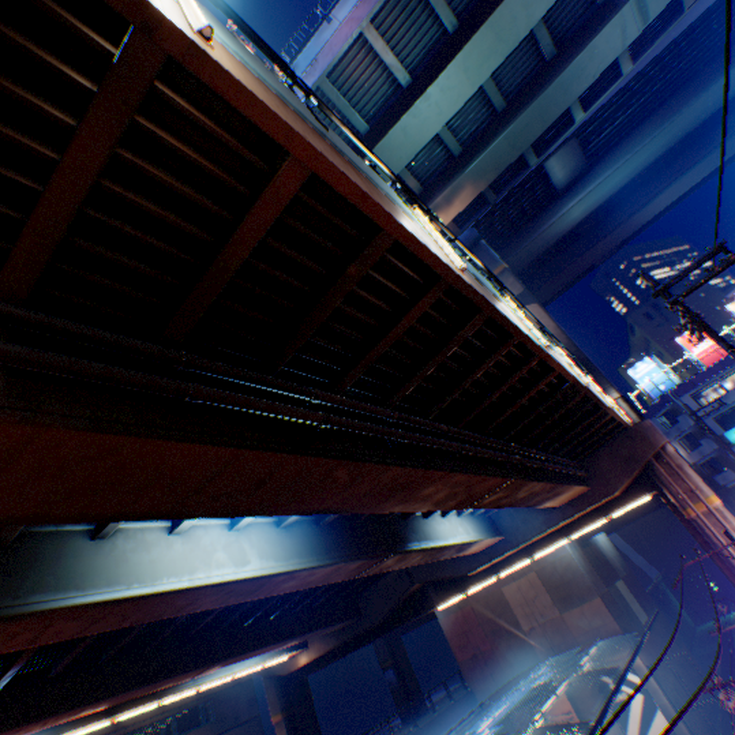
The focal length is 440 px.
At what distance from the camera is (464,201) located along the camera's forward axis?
2522cm

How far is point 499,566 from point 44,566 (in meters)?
24.2

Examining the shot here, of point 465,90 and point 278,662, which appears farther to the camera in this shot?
point 278,662

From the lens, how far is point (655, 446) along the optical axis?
22.0 meters

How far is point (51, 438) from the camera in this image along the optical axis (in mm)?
4331

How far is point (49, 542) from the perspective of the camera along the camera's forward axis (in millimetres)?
8363

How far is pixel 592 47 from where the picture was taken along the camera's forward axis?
822 inches

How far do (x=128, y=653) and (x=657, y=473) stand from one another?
25.3m

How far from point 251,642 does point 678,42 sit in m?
41.7

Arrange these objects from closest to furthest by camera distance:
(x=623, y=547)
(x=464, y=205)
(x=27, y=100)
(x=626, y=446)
(x=27, y=100) → (x=626, y=446) → (x=464, y=205) → (x=623, y=547)

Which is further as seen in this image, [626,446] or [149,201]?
[626,446]

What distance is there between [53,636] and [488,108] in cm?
2712

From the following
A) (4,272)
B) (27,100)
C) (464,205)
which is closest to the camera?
(27,100)

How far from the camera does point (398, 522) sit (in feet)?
59.5

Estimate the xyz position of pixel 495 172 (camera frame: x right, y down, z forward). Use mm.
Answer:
(7111, -10934, 24492)

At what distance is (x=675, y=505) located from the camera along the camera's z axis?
21.7 m

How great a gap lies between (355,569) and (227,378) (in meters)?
12.2

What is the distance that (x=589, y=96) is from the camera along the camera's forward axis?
83.3ft

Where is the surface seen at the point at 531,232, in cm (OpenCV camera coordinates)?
(1213, -1012, 3293)

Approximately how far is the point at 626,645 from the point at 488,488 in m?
23.9

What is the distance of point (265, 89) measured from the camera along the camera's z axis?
4.80 metres

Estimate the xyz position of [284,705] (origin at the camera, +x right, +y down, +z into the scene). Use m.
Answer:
(-6.14, 24.59, 32.16)

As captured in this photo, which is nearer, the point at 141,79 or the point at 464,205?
the point at 141,79
